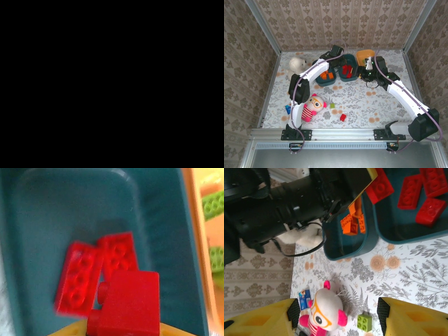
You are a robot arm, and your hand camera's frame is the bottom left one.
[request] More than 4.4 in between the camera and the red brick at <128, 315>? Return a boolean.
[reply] false
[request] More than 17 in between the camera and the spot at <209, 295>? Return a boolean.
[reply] false
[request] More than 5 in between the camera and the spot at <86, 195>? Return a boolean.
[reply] true
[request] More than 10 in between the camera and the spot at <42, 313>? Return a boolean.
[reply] false
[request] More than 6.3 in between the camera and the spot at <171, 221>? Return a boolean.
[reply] true
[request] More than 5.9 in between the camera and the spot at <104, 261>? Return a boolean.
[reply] true
